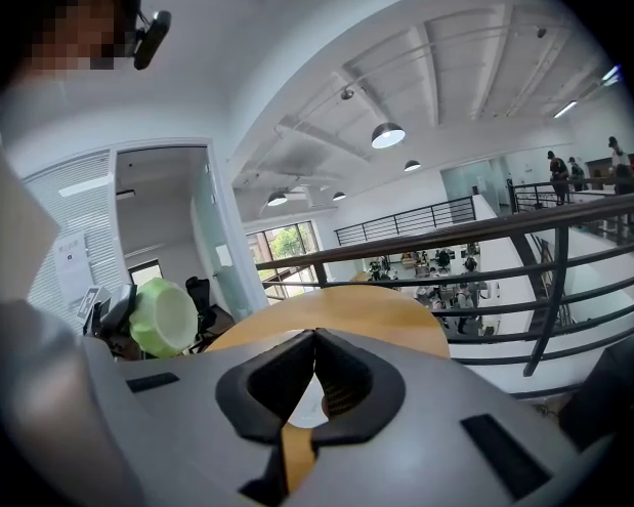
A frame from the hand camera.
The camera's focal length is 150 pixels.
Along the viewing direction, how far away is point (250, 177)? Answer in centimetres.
421.8 cm
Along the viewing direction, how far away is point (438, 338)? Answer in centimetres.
33.8 cm
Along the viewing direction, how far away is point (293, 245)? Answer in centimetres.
654.3 cm
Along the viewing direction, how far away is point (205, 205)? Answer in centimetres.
154.1 cm
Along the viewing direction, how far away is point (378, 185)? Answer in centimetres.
618.3 cm
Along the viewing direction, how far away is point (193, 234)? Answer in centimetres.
341.9 cm
